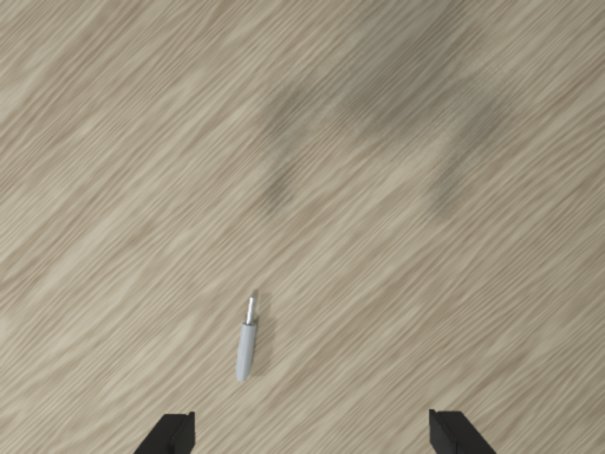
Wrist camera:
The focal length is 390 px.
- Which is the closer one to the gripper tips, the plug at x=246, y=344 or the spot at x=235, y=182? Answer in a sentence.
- The plug at x=246, y=344 sits closer.
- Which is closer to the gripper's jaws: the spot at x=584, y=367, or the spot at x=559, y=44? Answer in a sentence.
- Closer one's the spot at x=584, y=367.
